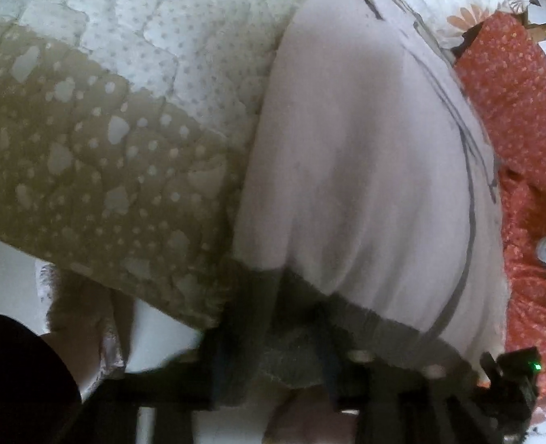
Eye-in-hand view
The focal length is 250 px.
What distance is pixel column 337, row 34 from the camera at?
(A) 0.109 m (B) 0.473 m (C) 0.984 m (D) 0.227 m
A
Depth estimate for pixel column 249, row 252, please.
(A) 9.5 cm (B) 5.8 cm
A
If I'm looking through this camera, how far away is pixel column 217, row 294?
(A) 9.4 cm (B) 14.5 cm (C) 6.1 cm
A
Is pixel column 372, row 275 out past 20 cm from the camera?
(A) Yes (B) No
B
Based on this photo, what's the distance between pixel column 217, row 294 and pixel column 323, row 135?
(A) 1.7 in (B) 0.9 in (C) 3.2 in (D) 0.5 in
C
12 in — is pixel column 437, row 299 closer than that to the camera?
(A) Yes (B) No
A
